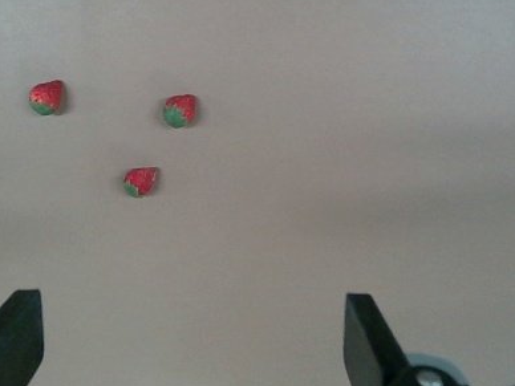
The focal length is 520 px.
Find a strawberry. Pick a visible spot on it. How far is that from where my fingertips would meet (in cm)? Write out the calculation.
Where the fingertips would meet: at (199, 304), depth ≈ 16.4 cm
Strawberry: at (48, 94), depth ≈ 51.9 cm
Forward = object depth − fingertip depth = 51.9 − 16.4 = 35.5 cm
Right of the fingertips ≈ -17.6 cm
Down from the fingertips ≈ -8.3 cm
Straight-line distance = √(forward² + right² + down²) = √(35.5² + (-17.6)² + (-8.3)²) = 40.5 cm
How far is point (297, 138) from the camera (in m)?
0.556
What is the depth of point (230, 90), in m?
0.547
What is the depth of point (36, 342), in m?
0.144
